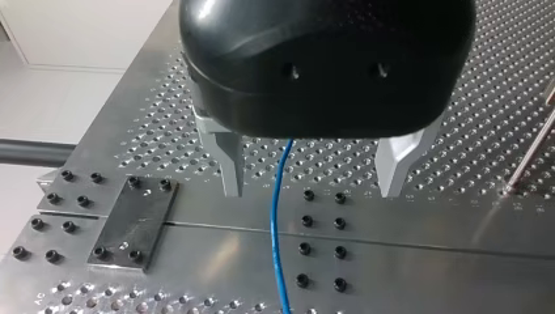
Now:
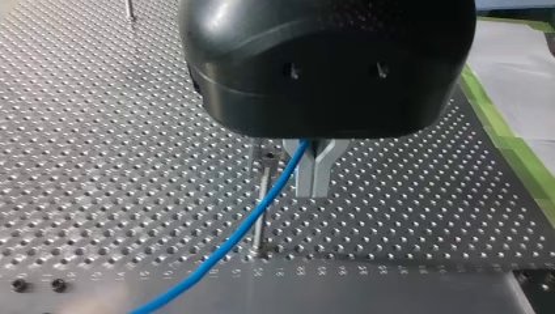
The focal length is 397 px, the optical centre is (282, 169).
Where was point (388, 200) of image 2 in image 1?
out of view
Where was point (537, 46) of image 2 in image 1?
out of view
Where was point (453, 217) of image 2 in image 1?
out of view
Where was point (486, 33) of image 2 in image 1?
out of view
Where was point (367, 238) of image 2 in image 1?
out of view
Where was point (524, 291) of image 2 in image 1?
out of view
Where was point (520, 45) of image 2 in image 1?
out of view
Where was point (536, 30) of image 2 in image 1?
out of view
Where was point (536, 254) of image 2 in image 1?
out of view
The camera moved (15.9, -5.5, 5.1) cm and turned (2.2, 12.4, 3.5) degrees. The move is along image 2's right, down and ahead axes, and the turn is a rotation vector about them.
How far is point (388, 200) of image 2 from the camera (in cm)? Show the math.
Same point in image 1: out of view, so can't triangulate
Depth by eye ≈ 44.7 cm
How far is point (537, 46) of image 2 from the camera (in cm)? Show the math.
Same point in image 1: out of view, so can't triangulate
Depth by eye ≈ 82.9 cm
